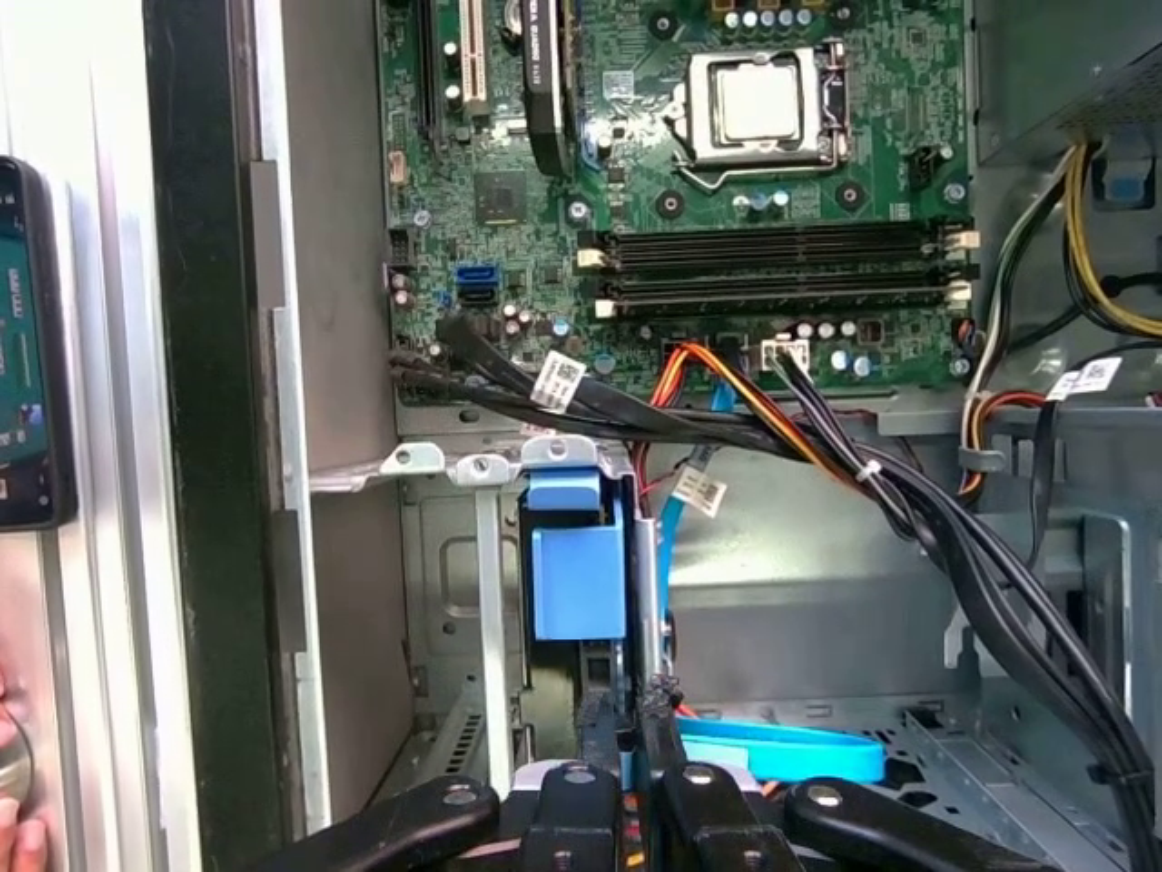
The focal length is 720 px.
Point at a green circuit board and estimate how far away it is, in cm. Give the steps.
Position in the image: (469, 198)
Endpoints: (387, 197), (966, 197)
Span in the image = 966 − 387 = 579 px
Real span ≈ 24.3 cm
Depth = focal length × real span ÷ span in the image = 720 × 24.3 ÷ 579 = 30.2 cm
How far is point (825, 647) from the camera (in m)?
0.324
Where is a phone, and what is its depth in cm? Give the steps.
Position in the image: (39, 482)
Endpoints: (38, 175), (38, 527)
Span in the image = 527 − 175 = 352 px
Real span ≈ 15.9 cm
Depth = focal length × real span ÷ span in the image = 720 × 15.9 ÷ 352 = 32.5 cm
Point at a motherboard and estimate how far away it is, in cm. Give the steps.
Position in the image: (623, 180)
Endpoints: (387, 198), (968, 198)
Span in the image = 968 − 387 = 581 px
Real span ≈ 24.3 cm
Depth = focal length × real span ÷ span in the image = 720 × 24.3 ÷ 581 = 30.1 cm
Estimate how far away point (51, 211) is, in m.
0.323
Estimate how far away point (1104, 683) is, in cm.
20.0
